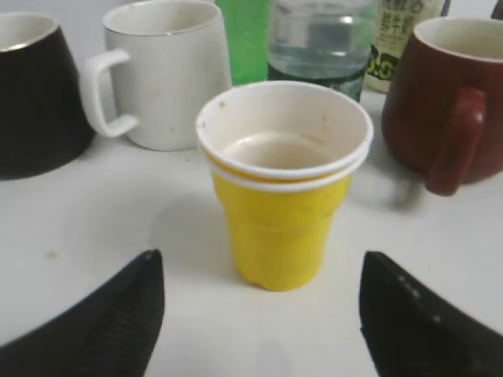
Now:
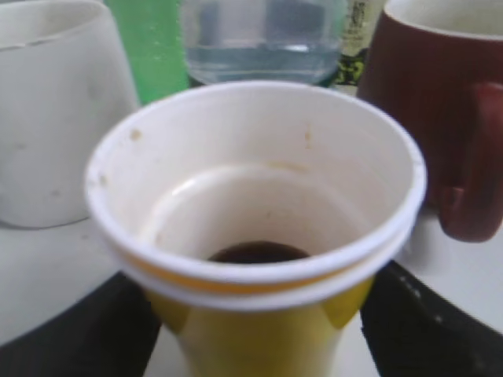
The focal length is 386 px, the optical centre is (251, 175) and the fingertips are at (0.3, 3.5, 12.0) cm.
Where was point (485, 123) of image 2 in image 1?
[457, 115]
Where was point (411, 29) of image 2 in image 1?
[429, 48]
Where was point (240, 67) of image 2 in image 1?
[301, 60]
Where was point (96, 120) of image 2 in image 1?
[204, 86]
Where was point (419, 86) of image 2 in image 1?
[426, 87]
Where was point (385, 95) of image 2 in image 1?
[406, 90]
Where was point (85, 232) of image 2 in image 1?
[187, 157]
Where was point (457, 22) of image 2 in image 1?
[473, 42]
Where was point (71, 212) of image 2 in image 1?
[179, 143]
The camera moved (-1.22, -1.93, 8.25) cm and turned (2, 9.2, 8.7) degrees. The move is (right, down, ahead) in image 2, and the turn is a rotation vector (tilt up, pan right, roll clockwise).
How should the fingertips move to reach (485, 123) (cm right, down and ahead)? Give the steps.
In image 1: (457, 115)
Lens distortion: small
Corrected for the turn = (457, 115) rotated by (-2, -9.2, -8.7) degrees = (373, 108)
Disparity in x = 373 - 485 = -112 px
Pixels from centre = 373 - 251 = 122 px
Depth = (focal length * move right - pixels from centre * move ahead) / disparity = (386 * (-1.22) - 122 * 8.25) / (-112) = (-470.92 - 1006.5) / (-112) = -1477.42 / (-112) = 13.2 cm
Right of the camera = (x - centre x) * depth / focal length = (485 - 251) * 13.2 / 386 = 8.0 cm
Down from the camera = (y - centre y) * depth / focal length = (123 - 175) * 13.2 / 386 = -1.8 cm
Offset = (right, down, depth) - fingertips = (8.0, -1.8, 13.2) - (0.3, 3.5, 12.0) = (7.7, -5.3, 1.2) cm
If I closed now, would that point be between the fingertips? no
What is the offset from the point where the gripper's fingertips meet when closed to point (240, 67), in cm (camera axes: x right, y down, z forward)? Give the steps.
In image 1: (301, 60)
Lens distortion: small
Corrected for the turn = (301, 60) rotated by (-2, -9.2, -8.7) degrees = (222, 73)
Disparity in x = 222 - 240 = -18 px
Pixels from centre = 222 - 251 = -29 px
Depth = (focal length * move right - pixels from centre * move ahead) / disparity = (386 * (-1.22) - (-29) * 8.25) / (-18) = (-470.92 - (-239.25)) / (-18) = -231.67 / (-18) = 12.9 cm
Right of the camera = (x - centre x) * depth / focal length = (240 - 251) * 12.9 / 386 = -0.4 cm
Down from the camera = (y - centre y) * depth / focal length = (67 - 175) * 12.9 / 386 = -3.6 cm
Offset = (right, down, depth) - fingertips = (-0.4, -3.6, 12.9) - (0.3, 3.5, 12.0) = (-0.7, -7.1, 0.9) cm
If I closed now, would that point be between the fingertips? no
